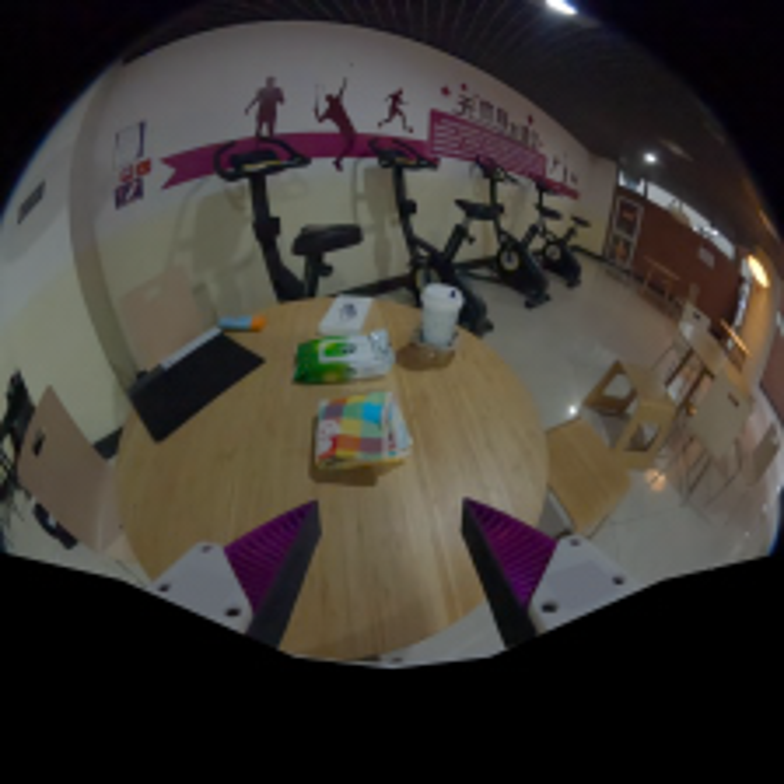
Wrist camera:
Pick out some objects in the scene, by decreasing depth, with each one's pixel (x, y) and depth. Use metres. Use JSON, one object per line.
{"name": "black exercise bike", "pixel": [554, 250], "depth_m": 3.679}
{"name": "black exercise bike", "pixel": [516, 267], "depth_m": 2.923}
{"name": "black exercise bike", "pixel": [428, 264], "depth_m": 2.070}
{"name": "wooden chair", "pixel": [649, 404], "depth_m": 1.141}
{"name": "wooden chair", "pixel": [162, 316], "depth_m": 1.100}
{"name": "black exercise bike", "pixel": [313, 243], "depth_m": 1.039}
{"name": "wooden chair", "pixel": [589, 477], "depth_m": 0.853}
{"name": "orange and blue tube", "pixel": [243, 323], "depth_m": 0.758}
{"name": "green wet wipes pack", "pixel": [320, 362], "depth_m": 0.613}
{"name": "white cup", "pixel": [442, 306], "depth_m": 0.609}
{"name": "black mat", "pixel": [169, 397], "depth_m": 0.546}
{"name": "colorful plaid cloth", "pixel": [351, 428], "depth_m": 0.476}

